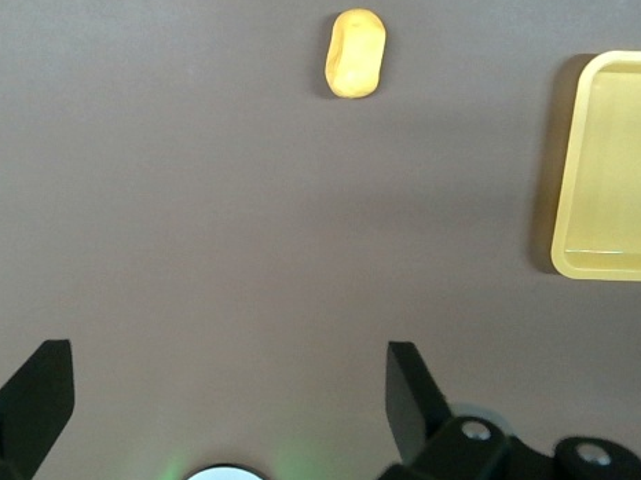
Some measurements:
**Question:** Suppose the tray @ (627,213) gets nudged to the left in the picture; would it end up more centred?
(A) no
(B) yes
**Answer:** (B)

**Question:** Hit the tray @ (627,213) from its right side, as seen in the image: would it move toward the picture's middle?
(A) yes
(B) no
**Answer:** (A)

